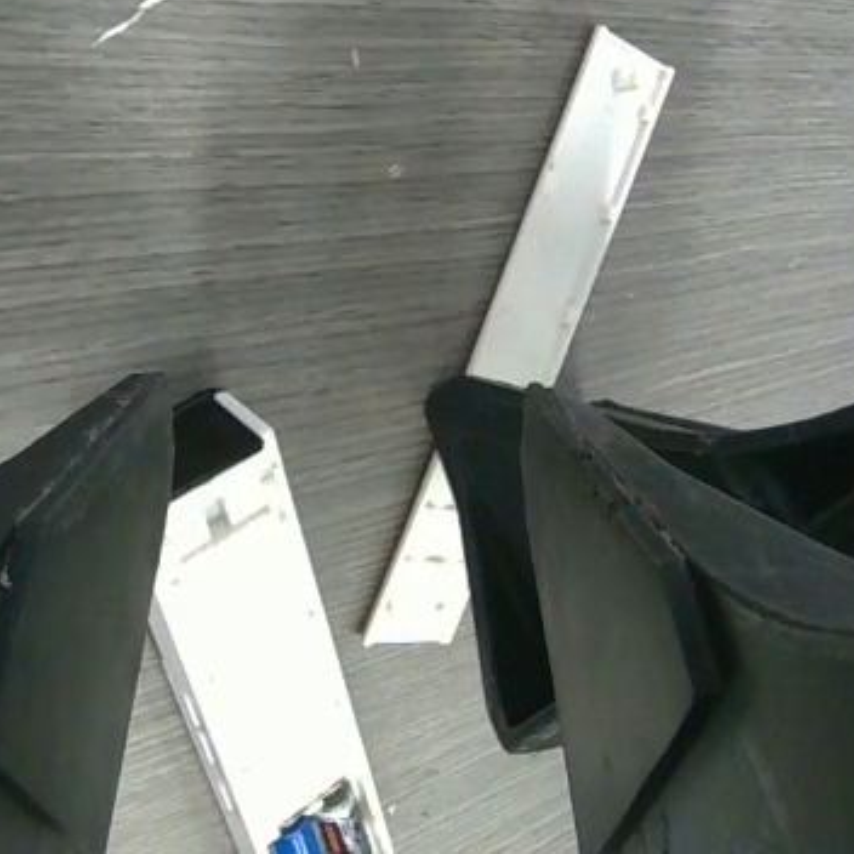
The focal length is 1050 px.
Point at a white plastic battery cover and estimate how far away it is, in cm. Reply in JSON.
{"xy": [236, 617], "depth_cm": 19.1}
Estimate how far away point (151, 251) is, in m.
0.185
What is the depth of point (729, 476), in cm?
16.2
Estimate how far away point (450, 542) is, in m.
0.252
